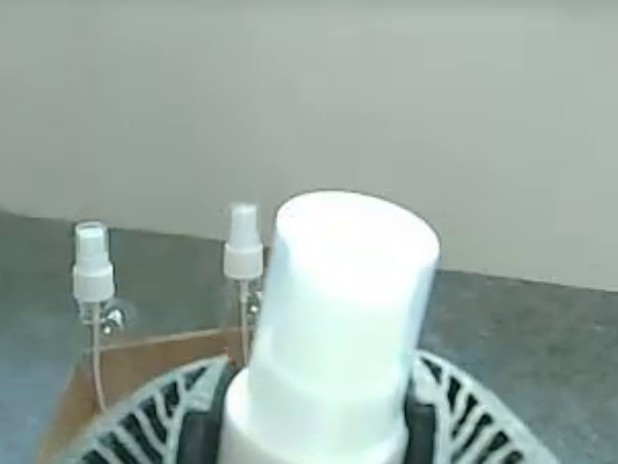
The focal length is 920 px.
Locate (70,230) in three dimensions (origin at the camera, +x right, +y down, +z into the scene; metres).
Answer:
(-0.206, -0.001, 0.813)

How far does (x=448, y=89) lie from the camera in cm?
58.9

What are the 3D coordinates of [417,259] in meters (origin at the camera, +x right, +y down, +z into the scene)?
(0.013, 0.003, 0.113)

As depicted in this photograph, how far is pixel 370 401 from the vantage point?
11.4 centimetres

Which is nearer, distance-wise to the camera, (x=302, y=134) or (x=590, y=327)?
(x=590, y=327)

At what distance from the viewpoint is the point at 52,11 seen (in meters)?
0.700

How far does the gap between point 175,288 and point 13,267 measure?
0.517 feet

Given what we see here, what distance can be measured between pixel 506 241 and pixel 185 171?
0.855ft

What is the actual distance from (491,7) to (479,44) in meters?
0.026

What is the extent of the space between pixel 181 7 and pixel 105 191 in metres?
0.211

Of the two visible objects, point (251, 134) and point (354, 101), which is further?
point (251, 134)

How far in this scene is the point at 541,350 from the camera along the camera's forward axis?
1.920 ft

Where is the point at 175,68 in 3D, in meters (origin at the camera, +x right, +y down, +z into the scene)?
(-0.098, -0.120, 0.680)

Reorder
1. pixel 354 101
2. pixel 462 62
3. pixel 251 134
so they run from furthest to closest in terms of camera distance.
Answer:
pixel 251 134, pixel 354 101, pixel 462 62

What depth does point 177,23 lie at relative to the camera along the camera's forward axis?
65.4 centimetres

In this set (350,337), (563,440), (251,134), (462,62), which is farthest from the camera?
(251,134)

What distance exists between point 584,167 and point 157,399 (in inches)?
19.77

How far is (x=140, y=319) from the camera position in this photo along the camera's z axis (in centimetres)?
68.7

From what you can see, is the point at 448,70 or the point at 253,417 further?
the point at 448,70

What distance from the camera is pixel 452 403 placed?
12.0 cm

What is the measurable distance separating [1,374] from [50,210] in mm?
213

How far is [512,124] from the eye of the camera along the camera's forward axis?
1.913ft

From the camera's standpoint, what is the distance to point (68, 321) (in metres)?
0.700
